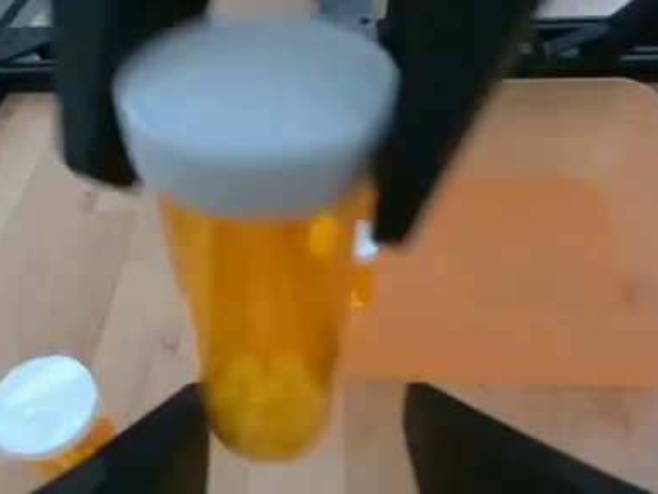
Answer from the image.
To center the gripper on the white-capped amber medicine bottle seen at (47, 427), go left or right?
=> Left
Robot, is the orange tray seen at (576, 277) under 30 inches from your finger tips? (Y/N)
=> Y
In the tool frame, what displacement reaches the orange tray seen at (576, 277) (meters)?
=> 0.176 meters right, then 0.035 meters down, then 0.218 meters forward
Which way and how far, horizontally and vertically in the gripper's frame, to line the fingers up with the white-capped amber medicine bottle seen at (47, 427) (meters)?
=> 0.094 meters left, then 0.060 meters down
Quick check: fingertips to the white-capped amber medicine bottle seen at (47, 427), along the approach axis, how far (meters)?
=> About 0.091 meters
